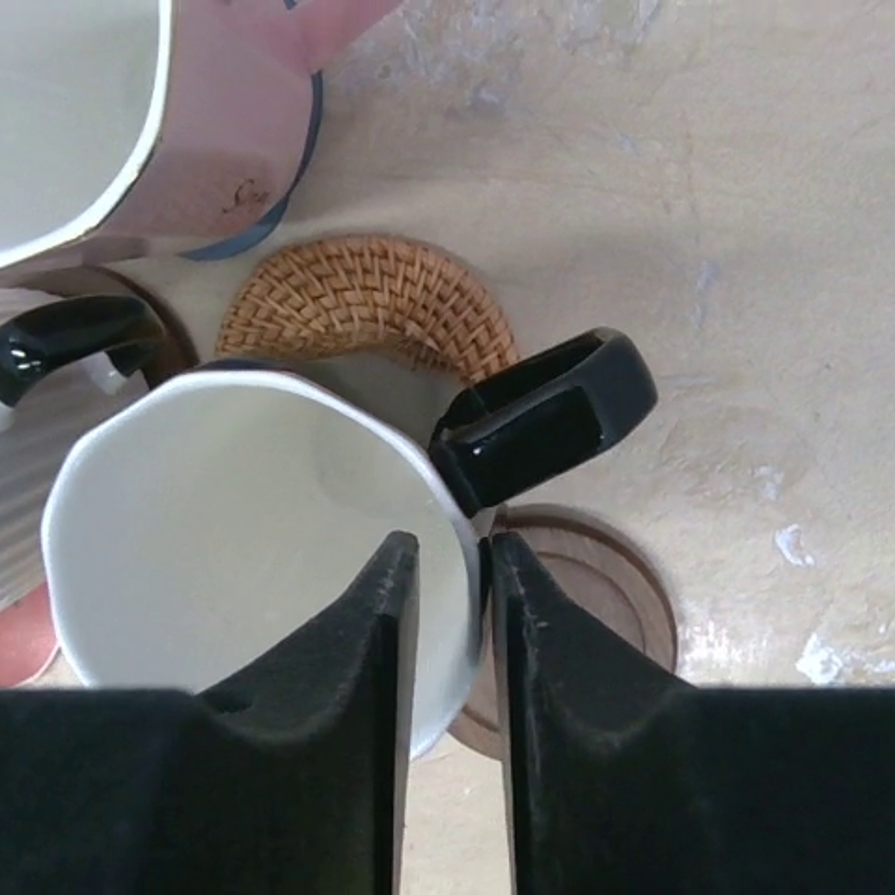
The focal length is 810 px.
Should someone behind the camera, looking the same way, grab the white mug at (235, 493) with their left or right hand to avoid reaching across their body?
Left

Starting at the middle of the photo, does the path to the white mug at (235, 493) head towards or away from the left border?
Towards

